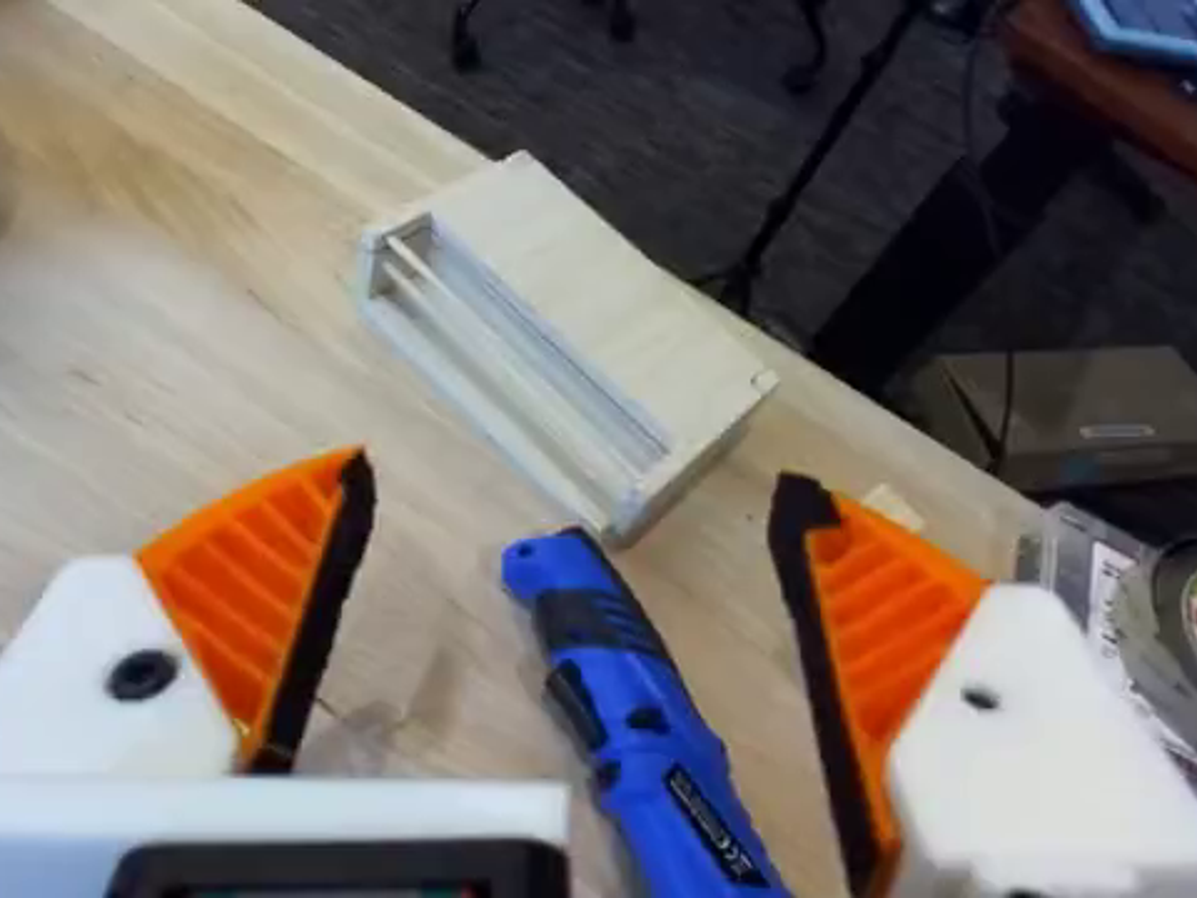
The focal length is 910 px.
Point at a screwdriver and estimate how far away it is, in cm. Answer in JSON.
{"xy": [622, 699], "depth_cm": 35.1}
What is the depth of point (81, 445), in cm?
38.6
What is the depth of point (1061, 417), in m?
1.735
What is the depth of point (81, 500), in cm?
37.3
